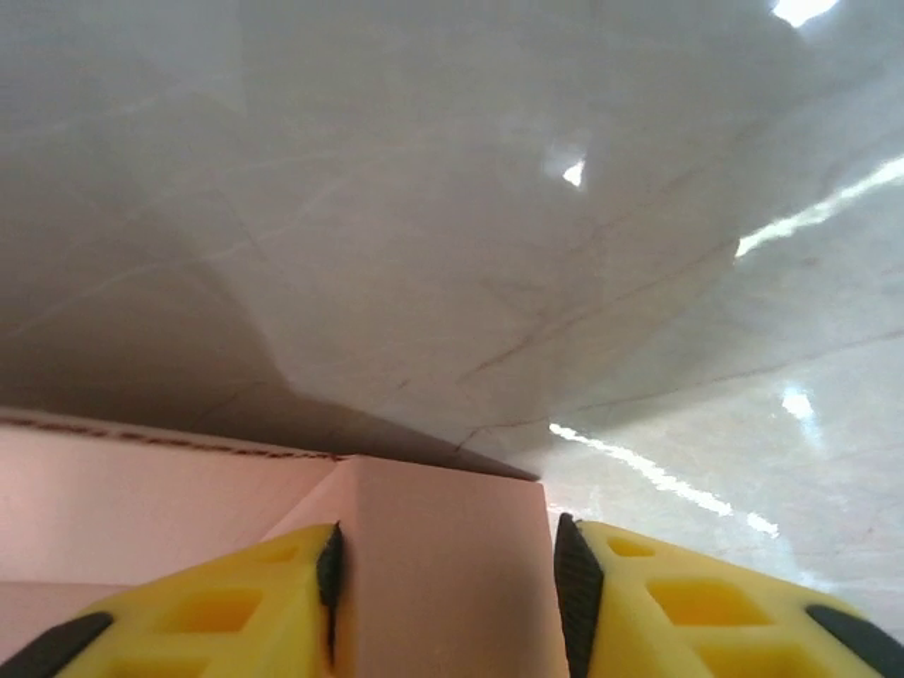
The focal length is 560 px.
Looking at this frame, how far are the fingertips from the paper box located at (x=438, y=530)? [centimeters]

0.6

